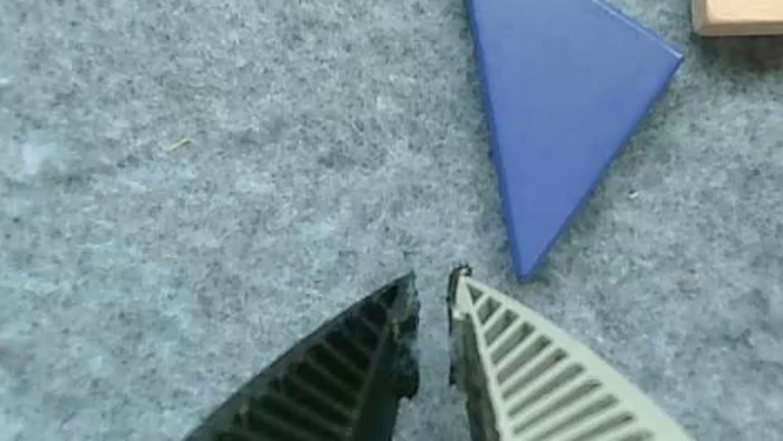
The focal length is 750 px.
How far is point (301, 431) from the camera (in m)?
0.092
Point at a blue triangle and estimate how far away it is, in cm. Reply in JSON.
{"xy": [576, 74], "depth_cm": 12.6}
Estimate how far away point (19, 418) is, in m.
0.135
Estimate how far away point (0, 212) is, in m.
0.138
